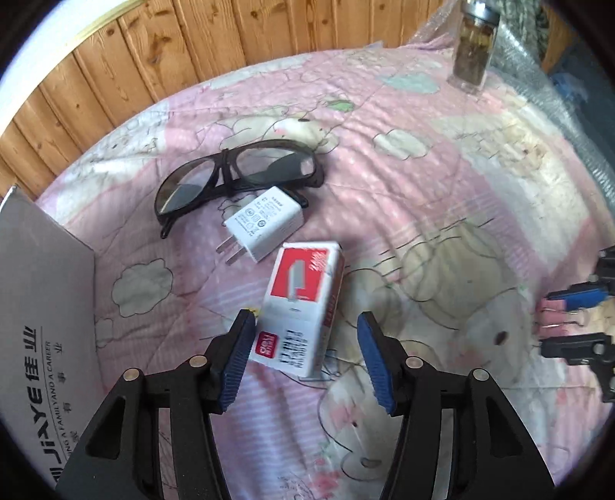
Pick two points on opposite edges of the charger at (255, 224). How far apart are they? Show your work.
Real size ≈ 3.3 cm
Edges: (242, 208), (274, 249)
Size in the image = sqrt((274 - 242)^2 + (249 - 208)^2) = 52 px
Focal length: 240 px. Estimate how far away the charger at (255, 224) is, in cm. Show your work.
Distance = focal length * real size / size in the image = 240 * 3.3 / 52 = 15.2 cm
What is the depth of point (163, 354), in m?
0.13
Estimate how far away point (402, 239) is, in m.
0.15
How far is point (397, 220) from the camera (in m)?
0.15
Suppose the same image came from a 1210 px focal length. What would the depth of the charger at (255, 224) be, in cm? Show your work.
Distance = focal length * real size / size in the image = 1210 * 3.3 / 52 = 76.8 cm
